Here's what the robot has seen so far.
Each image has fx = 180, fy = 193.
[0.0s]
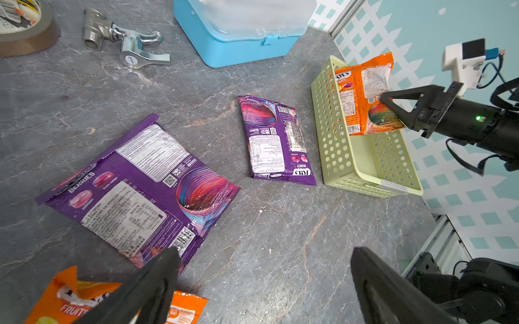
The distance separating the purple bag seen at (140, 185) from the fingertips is 17.4 cm.
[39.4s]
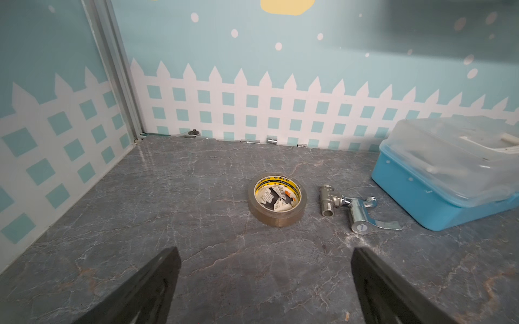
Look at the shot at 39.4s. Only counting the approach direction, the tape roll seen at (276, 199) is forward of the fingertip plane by 17.8 cm.
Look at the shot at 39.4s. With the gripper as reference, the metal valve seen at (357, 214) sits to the right.
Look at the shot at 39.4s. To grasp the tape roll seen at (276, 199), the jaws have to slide right.
